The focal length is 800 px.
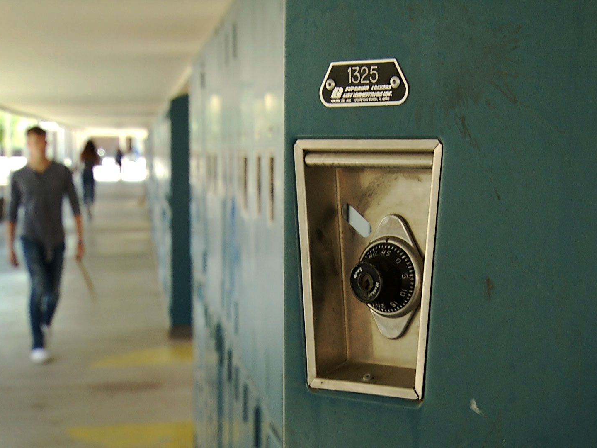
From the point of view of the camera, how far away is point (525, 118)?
141 centimetres

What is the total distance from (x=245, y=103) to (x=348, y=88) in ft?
4.75

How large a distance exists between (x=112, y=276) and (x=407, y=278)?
1073cm

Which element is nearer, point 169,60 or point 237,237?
point 237,237

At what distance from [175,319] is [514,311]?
6.97 metres

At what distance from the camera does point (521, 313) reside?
4.71ft

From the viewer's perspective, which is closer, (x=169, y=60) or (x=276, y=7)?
(x=276, y=7)

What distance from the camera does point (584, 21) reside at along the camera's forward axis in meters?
1.36

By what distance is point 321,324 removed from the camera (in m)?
1.66

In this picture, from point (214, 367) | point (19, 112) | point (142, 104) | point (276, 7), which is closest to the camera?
point (276, 7)

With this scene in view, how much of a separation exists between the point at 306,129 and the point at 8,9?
3038 millimetres

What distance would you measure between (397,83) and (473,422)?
66cm

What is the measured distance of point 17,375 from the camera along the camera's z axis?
21.6 ft

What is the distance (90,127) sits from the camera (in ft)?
112

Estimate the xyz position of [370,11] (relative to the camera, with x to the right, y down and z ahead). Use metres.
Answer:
(0.14, -0.41, 1.52)

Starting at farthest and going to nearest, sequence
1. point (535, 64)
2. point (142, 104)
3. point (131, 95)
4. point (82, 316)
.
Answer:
point (142, 104) → point (131, 95) → point (82, 316) → point (535, 64)

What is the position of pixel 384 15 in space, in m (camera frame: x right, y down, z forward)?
(0.16, -0.39, 1.51)

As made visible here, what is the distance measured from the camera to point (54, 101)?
506 inches

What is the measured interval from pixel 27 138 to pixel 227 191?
143 inches

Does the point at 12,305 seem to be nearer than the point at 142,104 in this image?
Yes

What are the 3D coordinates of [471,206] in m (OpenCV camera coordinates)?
(0.32, -0.03, 1.45)

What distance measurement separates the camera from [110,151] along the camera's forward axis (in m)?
74.5

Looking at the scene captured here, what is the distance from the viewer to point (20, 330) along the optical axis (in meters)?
8.13
